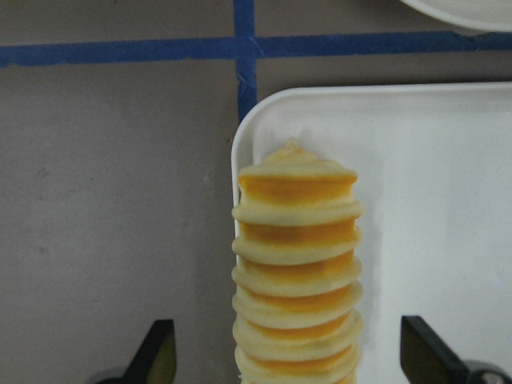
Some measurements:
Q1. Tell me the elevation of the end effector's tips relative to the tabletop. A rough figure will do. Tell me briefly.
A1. The fingertips are 2 inches off the tabletop.

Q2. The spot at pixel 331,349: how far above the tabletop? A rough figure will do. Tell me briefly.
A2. Relative to the tabletop, the height of the spot at pixel 331,349 is 2 inches.

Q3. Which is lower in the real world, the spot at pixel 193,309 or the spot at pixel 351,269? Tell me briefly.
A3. The one that's lower is the spot at pixel 193,309.

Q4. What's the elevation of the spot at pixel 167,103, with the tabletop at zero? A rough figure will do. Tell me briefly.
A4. Relative to the tabletop, the height of the spot at pixel 167,103 is 0 inches.

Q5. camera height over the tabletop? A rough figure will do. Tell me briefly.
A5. The lens's height over the tabletop is 8 inches.

